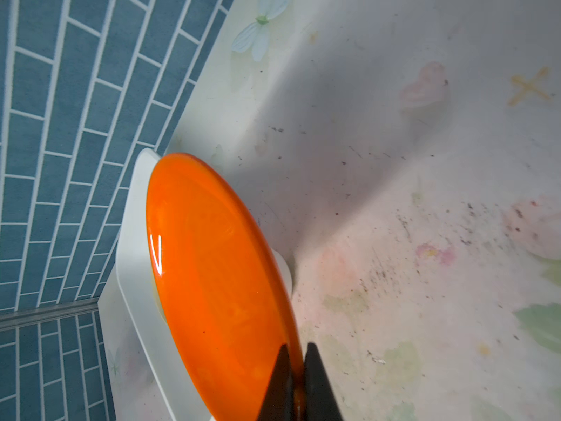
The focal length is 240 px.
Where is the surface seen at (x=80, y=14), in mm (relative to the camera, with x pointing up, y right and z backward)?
(244, -264, -347)

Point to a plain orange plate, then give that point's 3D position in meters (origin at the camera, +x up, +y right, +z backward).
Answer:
(215, 278), at (-0.040, -0.040, -0.149)

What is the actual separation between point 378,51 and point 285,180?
6.05 inches

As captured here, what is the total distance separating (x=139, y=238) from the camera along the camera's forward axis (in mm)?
467

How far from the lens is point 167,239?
17.2 cm

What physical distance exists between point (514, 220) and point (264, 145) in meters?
0.264

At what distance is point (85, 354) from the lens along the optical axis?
0.745 m

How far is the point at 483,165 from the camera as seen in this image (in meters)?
0.167

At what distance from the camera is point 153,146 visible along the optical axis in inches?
20.92

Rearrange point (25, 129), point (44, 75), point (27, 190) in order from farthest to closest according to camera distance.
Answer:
point (27, 190) → point (25, 129) → point (44, 75)

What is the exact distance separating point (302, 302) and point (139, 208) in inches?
13.55

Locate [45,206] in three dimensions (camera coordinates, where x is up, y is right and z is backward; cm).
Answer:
(0.7, -47.8, -52.0)

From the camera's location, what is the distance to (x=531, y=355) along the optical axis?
142 millimetres

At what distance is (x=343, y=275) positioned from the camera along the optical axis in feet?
0.765

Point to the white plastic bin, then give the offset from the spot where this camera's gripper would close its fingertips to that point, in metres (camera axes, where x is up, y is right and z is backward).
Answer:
(127,262), offset (-0.038, -0.290, -0.370)

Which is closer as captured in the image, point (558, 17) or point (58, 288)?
point (558, 17)

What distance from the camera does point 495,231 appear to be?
159 mm

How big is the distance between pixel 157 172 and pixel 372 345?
221 mm

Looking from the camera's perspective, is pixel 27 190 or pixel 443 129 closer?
pixel 443 129
